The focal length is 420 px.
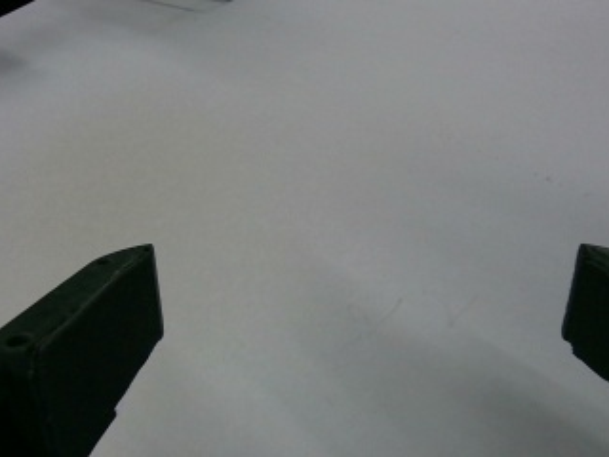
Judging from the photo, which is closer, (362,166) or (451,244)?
(451,244)

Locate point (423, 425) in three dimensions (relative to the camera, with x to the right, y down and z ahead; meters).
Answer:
(0.035, 0.058, 0.119)

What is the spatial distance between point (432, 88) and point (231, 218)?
0.128 m

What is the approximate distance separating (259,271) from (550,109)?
154 millimetres

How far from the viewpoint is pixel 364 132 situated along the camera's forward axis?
0.695 feet

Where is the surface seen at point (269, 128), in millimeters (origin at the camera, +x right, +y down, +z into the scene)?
(-19, -56, 235)

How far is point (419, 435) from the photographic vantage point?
118mm

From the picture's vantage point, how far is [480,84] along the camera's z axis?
213mm

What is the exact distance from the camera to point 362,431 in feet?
0.402

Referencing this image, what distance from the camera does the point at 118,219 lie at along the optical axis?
0.217 meters

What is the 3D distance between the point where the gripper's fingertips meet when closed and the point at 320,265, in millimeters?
55

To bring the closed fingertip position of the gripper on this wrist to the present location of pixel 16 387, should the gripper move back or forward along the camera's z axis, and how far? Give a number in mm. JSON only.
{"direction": "back", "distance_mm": 55}

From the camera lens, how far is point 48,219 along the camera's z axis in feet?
0.765

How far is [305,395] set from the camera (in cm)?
13.4

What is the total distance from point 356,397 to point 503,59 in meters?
0.196

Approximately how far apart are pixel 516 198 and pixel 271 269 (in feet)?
0.338

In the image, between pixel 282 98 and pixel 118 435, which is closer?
pixel 118 435

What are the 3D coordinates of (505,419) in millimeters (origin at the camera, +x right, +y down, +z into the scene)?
(57, 54, 114)

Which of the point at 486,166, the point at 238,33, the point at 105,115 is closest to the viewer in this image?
the point at 486,166

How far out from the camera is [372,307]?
14.8cm

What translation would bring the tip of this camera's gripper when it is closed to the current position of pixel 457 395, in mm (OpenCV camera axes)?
(32, 44, 10)

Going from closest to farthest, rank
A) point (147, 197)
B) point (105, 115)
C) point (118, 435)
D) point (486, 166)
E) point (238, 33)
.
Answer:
point (118, 435)
point (486, 166)
point (147, 197)
point (105, 115)
point (238, 33)

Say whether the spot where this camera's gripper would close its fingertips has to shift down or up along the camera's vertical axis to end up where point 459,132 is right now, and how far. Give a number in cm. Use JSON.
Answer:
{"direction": "up", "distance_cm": 5.2}

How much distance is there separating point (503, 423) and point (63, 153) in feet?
0.951

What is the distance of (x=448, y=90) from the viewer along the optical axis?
21.7 cm

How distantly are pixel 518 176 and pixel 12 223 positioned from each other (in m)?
0.265

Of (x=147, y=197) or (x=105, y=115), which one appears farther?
(x=105, y=115)
